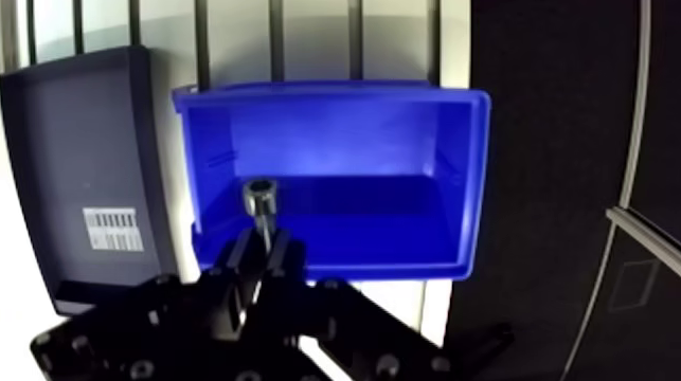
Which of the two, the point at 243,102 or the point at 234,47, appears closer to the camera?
the point at 243,102

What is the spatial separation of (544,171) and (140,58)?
132.5 centimetres

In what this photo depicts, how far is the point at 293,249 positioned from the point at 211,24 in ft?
0.55

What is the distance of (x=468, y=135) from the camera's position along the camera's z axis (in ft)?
0.65

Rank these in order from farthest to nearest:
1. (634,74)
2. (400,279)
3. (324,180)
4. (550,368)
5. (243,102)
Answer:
(550,368)
(634,74)
(324,180)
(400,279)
(243,102)

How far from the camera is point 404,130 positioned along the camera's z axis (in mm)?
262

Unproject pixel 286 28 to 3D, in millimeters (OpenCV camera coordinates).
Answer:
(-34, -103, 241)

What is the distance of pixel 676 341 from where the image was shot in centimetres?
146.1

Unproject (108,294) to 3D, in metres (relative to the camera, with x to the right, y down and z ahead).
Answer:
(-0.192, 0.085, 0.288)

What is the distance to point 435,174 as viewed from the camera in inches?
10.47

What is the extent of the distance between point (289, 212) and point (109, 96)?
6.06 inches

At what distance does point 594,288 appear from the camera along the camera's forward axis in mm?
1439

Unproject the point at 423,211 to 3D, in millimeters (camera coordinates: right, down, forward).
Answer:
(57, 14, 275)

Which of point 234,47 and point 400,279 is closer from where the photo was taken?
point 400,279

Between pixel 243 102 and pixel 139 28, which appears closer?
pixel 243 102

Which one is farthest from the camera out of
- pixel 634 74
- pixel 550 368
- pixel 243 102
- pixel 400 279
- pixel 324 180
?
pixel 550 368

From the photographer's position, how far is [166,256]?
278 millimetres

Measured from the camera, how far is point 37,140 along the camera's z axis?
25.4cm

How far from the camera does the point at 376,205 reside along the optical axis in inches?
10.92

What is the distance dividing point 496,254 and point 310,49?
130.2 centimetres

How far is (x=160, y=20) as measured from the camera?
0.772 feet

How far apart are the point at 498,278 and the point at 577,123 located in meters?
0.64

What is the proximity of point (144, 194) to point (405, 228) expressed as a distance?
0.17m
